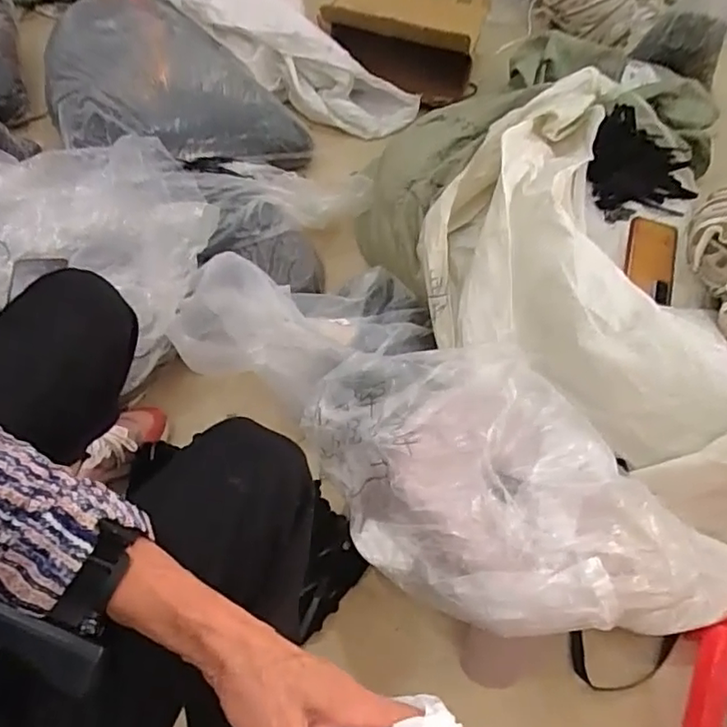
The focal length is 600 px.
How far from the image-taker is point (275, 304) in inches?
33.32

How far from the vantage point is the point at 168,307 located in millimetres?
826

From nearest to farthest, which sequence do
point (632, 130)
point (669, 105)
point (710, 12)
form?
point (632, 130), point (669, 105), point (710, 12)

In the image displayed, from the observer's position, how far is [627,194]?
3.765 ft

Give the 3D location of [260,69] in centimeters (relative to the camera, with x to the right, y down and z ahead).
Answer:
(-22.7, -63.2, 131.2)

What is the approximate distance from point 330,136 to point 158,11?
1.381 ft

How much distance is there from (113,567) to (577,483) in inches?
20.89

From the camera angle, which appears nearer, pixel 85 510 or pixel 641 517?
pixel 85 510

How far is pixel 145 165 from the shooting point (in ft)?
2.981

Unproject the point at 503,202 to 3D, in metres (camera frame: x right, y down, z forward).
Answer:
(0.199, -0.231, 0.906)

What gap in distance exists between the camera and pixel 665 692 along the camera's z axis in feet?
2.520

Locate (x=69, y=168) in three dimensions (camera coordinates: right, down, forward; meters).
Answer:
(-0.453, -0.299, 0.899)

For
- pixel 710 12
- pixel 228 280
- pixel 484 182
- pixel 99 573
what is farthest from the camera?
pixel 710 12

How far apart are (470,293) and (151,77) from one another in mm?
699

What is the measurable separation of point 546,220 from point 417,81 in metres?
0.762

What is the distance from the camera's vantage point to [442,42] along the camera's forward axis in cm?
137.3

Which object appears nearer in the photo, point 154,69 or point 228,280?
point 228,280

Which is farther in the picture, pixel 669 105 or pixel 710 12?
pixel 710 12

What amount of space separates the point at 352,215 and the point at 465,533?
763 millimetres

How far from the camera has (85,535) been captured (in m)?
0.296

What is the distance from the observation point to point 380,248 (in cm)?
109.6

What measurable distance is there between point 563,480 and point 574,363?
27.1cm

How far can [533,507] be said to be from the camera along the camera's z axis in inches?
26.92
